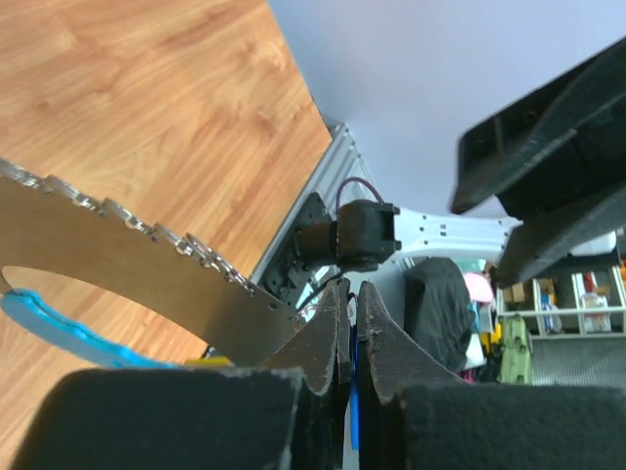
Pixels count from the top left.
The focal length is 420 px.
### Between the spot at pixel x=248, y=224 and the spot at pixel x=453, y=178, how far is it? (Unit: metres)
Approximately 0.464 m.

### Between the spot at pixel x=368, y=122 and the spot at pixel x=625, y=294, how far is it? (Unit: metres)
Approximately 4.168 m.

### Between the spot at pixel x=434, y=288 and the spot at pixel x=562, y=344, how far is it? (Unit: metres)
Approximately 4.057 m.

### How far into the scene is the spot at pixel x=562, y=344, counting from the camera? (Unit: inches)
159.7 in.

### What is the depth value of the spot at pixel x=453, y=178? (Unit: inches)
Roughly 32.3 in from the viewpoint.

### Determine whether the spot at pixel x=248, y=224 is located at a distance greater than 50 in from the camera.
No

